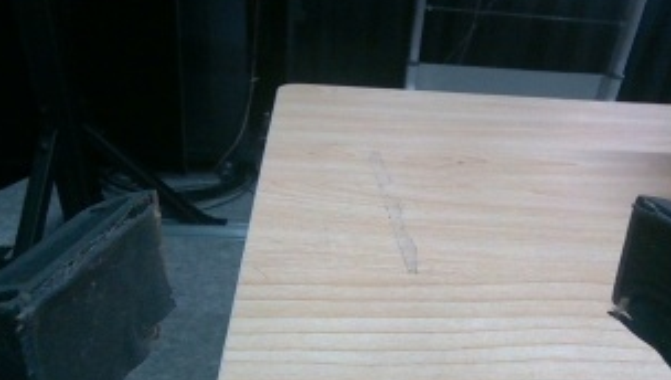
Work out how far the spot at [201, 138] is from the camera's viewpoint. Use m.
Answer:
Roughly 1.347 m.
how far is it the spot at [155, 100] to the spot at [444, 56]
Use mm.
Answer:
Close to 777 mm.
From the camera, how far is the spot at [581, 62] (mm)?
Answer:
That's 1324 mm.
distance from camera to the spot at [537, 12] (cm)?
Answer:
It's about 125.5 cm away.
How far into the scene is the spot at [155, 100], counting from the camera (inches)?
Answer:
50.0 in, roughly.
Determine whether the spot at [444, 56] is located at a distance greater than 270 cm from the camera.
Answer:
no
